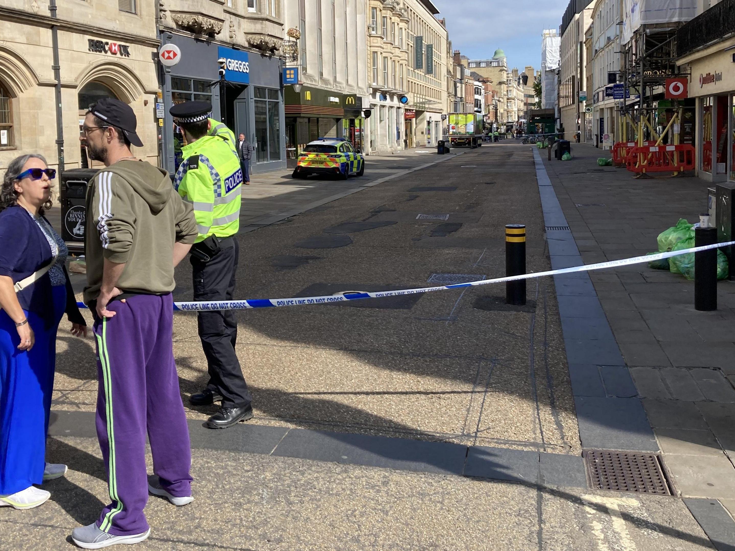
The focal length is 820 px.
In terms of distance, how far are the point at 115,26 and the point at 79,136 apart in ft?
12.4

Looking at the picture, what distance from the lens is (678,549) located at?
3.61 m

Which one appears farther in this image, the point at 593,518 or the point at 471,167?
the point at 471,167

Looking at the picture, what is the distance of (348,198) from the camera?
77.7 ft

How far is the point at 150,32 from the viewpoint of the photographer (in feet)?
80.5

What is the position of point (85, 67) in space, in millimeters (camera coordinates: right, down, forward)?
(-7293, -5383, 20900)

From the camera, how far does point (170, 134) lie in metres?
26.0

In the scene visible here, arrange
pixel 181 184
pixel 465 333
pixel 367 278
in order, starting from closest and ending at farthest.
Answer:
pixel 181 184, pixel 465 333, pixel 367 278

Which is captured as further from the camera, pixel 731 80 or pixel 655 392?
pixel 731 80

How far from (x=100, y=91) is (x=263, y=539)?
21.0 m

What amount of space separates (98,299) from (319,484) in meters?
1.53

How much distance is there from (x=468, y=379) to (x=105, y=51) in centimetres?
1887

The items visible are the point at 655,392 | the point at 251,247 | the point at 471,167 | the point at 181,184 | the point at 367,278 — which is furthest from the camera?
the point at 471,167

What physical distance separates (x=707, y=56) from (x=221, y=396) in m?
22.8

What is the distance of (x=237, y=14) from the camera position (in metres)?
31.3

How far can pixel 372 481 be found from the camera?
168 inches

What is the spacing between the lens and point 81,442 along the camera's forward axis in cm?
485

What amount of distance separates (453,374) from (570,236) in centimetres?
830

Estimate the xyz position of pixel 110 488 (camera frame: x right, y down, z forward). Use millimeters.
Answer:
(-1136, 941, 3574)

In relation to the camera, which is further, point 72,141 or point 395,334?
point 72,141

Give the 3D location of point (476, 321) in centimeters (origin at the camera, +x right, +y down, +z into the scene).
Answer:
(104, 44, 794)

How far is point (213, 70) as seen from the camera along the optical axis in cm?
2919

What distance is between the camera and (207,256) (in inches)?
193
